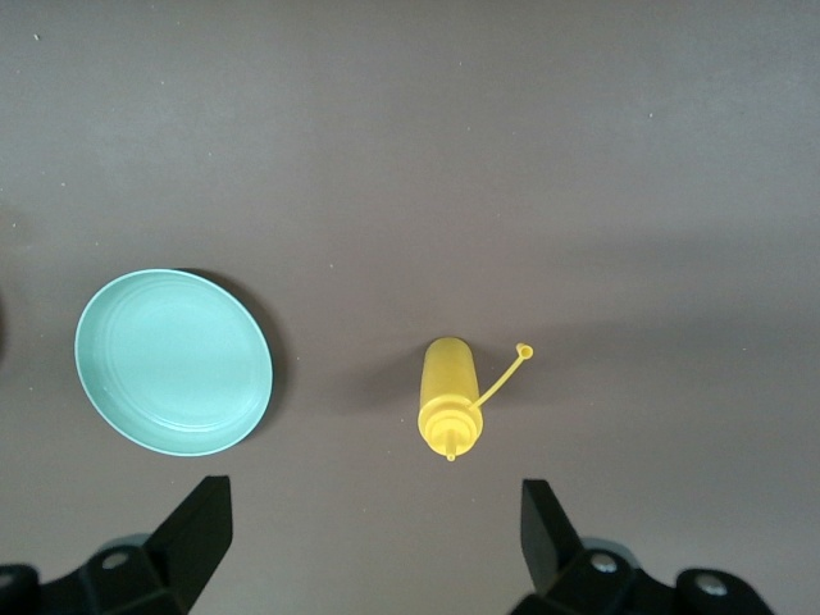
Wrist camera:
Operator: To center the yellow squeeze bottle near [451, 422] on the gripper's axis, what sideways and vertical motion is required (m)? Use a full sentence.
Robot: In gripper coordinates, pointing the fingers straight at the yellow squeeze bottle near [451, 422] calls for a shift of 0.040 m right and 0.042 m down.
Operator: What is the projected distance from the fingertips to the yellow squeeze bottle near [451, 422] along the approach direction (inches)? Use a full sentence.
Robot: Counting only the direction the gripper points, the yellow squeeze bottle near [451, 422] is ahead of the jaw tips by 7.3 in.
